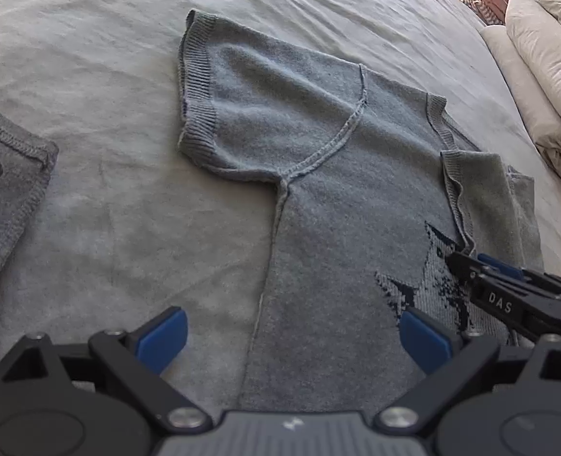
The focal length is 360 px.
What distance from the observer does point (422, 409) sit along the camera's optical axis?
60mm

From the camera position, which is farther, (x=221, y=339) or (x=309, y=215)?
(x=309, y=215)

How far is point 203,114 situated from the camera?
0.205m

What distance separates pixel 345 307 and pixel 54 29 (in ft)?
0.905

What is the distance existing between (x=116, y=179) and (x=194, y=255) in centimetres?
5.8

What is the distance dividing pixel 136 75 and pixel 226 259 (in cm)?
13.8

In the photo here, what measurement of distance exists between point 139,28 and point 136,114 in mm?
94

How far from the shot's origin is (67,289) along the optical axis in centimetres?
14.1

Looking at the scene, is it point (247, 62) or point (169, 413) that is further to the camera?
point (247, 62)

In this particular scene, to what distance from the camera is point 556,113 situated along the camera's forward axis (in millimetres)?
578

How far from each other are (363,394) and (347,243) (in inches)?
3.67

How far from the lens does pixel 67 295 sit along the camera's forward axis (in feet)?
0.458

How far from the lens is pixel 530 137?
2.029 feet

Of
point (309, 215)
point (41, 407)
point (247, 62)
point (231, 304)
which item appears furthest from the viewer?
point (247, 62)

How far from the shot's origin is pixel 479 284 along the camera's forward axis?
22.1 cm

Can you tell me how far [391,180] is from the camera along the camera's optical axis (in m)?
0.278

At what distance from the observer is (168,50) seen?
23.5 cm

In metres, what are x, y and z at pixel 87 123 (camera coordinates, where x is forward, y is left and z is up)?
(0.180, 0.111, 0.060)

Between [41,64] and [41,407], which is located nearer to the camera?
[41,407]

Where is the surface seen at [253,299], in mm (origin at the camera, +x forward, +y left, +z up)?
(184, 14, -37)

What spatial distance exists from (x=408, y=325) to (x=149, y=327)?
9.5 centimetres

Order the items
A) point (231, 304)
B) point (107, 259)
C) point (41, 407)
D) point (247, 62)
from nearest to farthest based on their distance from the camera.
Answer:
1. point (41, 407)
2. point (107, 259)
3. point (231, 304)
4. point (247, 62)

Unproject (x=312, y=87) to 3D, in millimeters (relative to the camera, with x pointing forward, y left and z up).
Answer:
(273, -25, 112)
